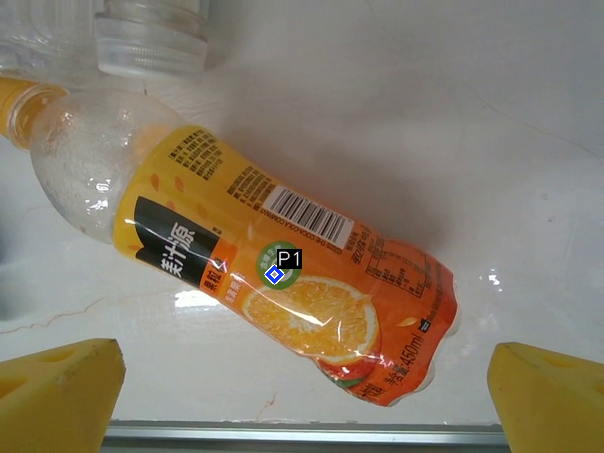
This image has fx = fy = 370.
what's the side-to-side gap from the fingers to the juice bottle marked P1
Left: 0.011 m.
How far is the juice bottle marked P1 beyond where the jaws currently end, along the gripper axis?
0.039 m.
